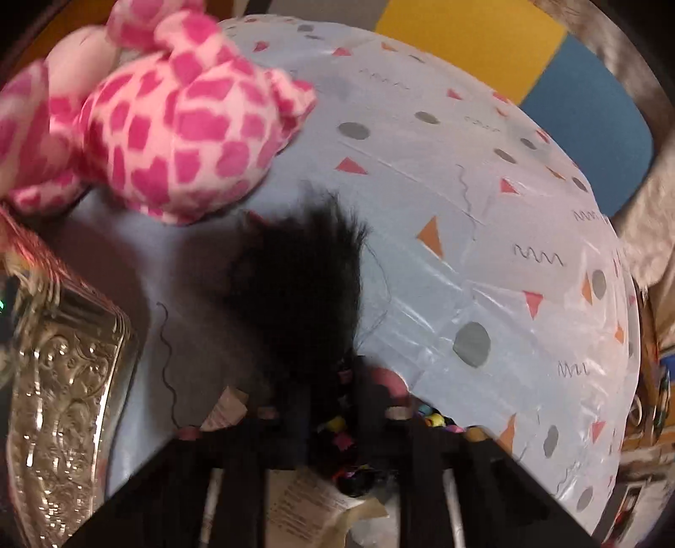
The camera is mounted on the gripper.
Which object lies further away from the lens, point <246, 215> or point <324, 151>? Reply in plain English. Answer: Seen from the camera, of point <246, 215> and point <324, 151> the further one is point <324, 151>.
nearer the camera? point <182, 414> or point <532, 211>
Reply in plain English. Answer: Of point <182, 414> and point <532, 211>, nearest the camera position is point <182, 414>.
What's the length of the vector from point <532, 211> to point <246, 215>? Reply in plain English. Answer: distance from point <532, 211> to point <246, 215> is roughly 26.1 cm
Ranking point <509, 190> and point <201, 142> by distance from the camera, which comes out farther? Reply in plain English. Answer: Of point <509, 190> and point <201, 142>, the more remote from the camera is point <509, 190>.
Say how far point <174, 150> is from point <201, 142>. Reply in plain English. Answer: In the real scene, point <174, 150> and point <201, 142> are separated by 1.0 cm, point to point.
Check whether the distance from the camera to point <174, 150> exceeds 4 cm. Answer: yes
